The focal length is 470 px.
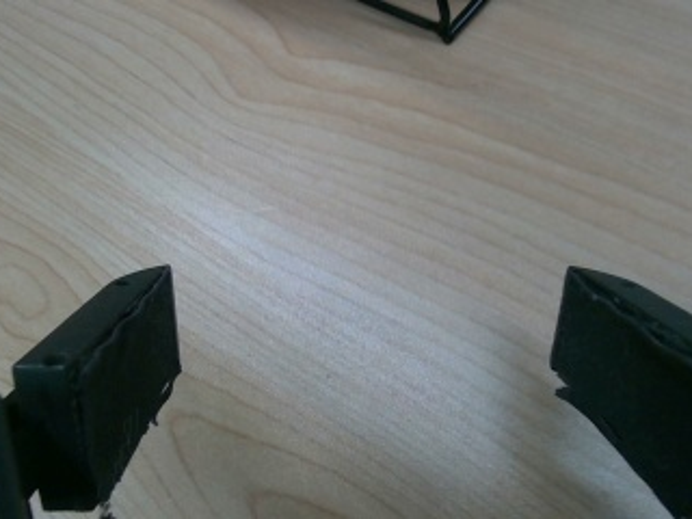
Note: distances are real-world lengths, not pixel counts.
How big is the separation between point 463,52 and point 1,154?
16.7cm

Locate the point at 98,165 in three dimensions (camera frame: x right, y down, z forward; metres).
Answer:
(-0.085, -0.032, 0.155)

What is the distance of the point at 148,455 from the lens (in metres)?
0.116

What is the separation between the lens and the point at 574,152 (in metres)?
0.142

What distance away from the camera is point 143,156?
0.156 m

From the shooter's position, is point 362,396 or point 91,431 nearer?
point 91,431

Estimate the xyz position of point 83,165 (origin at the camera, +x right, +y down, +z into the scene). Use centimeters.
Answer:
(-9.0, -3.2, 15.6)

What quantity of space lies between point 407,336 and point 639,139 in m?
0.091

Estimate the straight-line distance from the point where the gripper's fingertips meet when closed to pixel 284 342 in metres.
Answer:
0.027

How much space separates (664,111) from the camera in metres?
0.145

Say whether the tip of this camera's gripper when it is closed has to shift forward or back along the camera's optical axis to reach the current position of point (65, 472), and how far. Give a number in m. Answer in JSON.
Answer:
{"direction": "back", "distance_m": 0.051}

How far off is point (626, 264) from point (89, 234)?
0.510 ft

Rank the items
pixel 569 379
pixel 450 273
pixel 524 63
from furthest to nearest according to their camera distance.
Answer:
pixel 524 63
pixel 450 273
pixel 569 379

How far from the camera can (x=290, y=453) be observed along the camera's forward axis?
4.47 inches

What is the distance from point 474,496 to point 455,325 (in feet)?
0.131

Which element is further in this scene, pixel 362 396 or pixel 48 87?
pixel 48 87

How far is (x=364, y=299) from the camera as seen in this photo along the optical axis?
129 mm

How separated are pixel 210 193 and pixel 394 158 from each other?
5.9cm

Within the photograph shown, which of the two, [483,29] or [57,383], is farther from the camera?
[483,29]

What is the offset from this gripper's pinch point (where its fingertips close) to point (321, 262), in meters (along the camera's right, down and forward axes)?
(-0.011, -0.008, 0.021)

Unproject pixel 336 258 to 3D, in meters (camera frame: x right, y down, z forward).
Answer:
(-0.003, 0.000, 0.134)

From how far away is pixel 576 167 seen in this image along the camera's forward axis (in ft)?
0.457

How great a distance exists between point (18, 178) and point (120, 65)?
5.6 centimetres

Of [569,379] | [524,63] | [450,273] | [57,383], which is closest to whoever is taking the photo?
[57,383]

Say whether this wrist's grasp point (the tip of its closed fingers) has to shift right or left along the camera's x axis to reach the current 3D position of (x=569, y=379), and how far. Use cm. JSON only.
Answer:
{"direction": "right", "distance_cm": 4.6}

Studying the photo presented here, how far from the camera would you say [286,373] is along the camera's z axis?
4.80 inches

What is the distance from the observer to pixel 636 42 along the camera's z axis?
0.515ft
